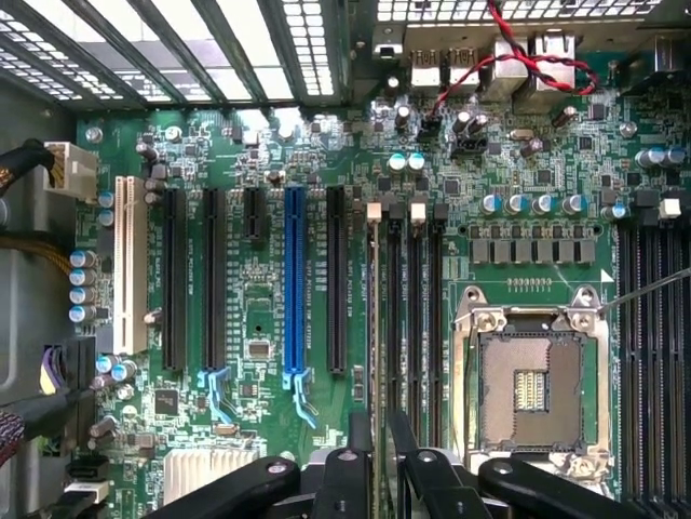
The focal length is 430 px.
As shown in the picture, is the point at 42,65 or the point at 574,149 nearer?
the point at 42,65

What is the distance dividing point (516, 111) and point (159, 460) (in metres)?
0.25

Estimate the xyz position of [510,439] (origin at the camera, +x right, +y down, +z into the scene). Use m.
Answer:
(0.081, 0.086, 0.207)

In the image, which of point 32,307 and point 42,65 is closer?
point 42,65

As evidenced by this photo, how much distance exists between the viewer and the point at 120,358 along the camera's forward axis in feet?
0.71

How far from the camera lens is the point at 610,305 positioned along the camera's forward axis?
197 millimetres

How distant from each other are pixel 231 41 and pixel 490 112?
129 mm

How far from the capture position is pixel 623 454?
206mm

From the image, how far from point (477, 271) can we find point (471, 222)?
25 mm

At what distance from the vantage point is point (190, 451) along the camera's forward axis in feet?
0.69

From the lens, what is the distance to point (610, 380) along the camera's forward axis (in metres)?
0.21

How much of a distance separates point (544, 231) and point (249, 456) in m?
0.18

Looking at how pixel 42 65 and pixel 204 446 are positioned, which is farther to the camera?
pixel 204 446

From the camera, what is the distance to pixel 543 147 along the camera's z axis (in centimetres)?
21.1

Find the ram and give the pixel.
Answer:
(375,323)

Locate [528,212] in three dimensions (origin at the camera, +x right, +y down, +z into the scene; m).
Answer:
(0.092, -0.026, 0.211)

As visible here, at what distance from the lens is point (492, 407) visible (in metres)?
0.21

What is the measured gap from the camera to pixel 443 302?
0.695 ft
